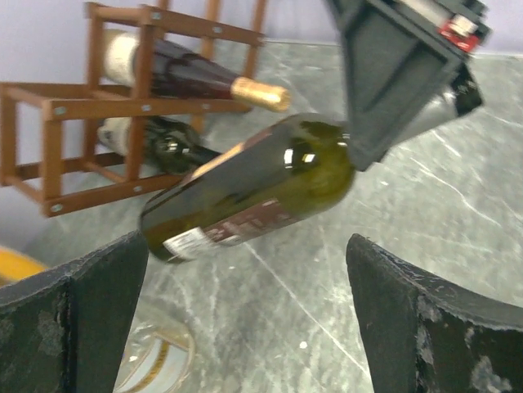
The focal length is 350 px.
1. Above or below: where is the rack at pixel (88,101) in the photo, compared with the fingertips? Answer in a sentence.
The rack at pixel (88,101) appears above the fingertips in the photo.
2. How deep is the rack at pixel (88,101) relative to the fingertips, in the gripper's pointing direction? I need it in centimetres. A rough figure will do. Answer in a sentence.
The gripper's remaining advance to be level with the rack at pixel (88,101) is 23 cm.
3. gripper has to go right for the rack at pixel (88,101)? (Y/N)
N.
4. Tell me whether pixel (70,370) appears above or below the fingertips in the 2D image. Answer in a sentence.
Pixel (70,370) appears below the fingertips in the 2D image.
